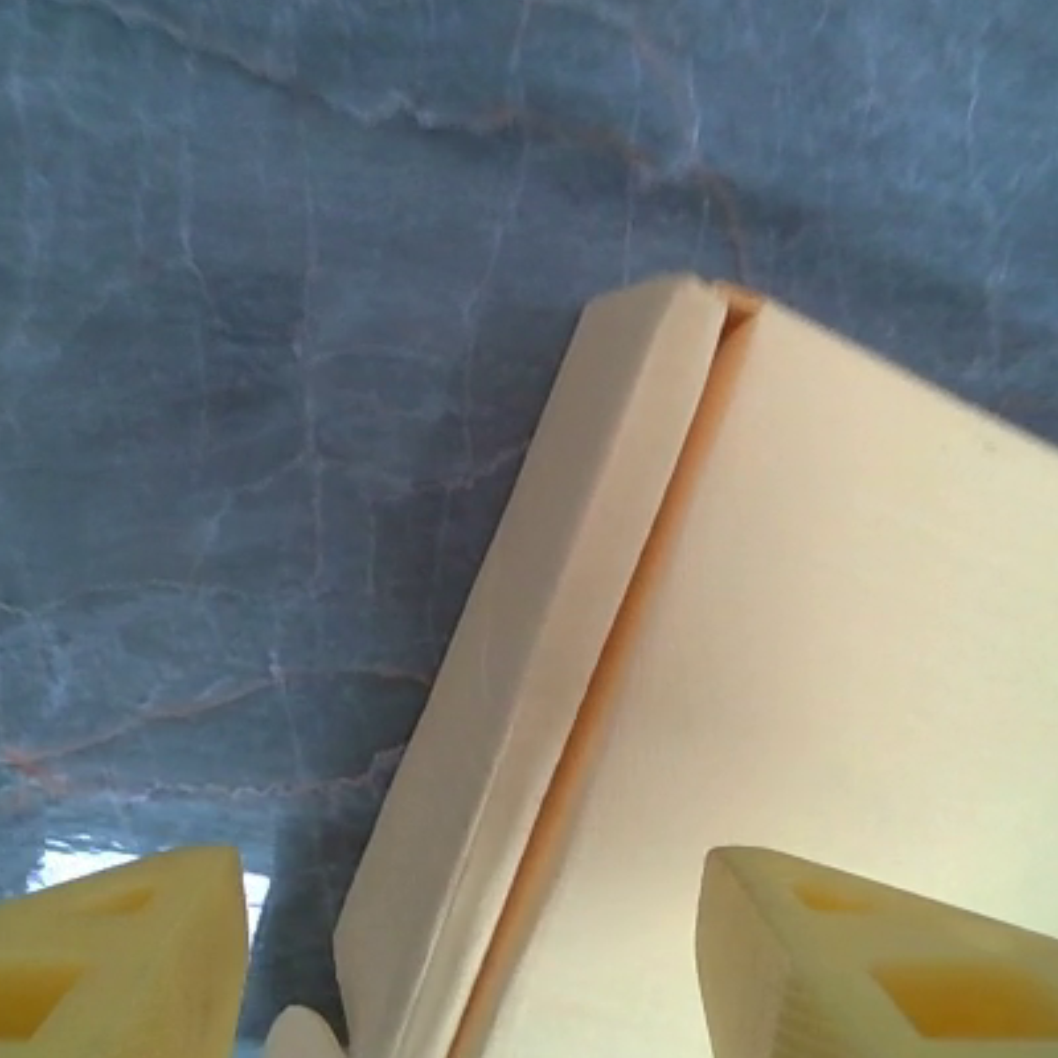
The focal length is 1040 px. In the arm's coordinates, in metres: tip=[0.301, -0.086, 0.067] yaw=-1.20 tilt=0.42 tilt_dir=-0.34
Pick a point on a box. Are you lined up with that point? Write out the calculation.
Box: pixel (921, 667)
Going straight down, the gripper lands at: (360, 699)
Offset right in the image ≈ 0.057 m
Offset up in the image ≈ 0.012 m
Image right, in the arm's axes = (cos(yaw), sin(yaw)) = (cos(-1.20), sin(-1.20)) = (0.362, -0.932)
Image up, in the arm's axes = (-sin(yaw), cos(yaw)) = (0.932, 0.362)
Move = offset right × image right + offset up × image up = 0.057 × (0.362, -0.932) + 0.012 × (0.932, 0.362) = (0.032, -0.049) m
New position = tip + move = (0.301, -0.086) + (0.032, -0.049) = (0.333, -0.135) m
Length of the move = √(0.032² + (-0.049)²) = 0.059 m
Lined up (within 0.02 m)? 0.059 ≥ 0.02, so no
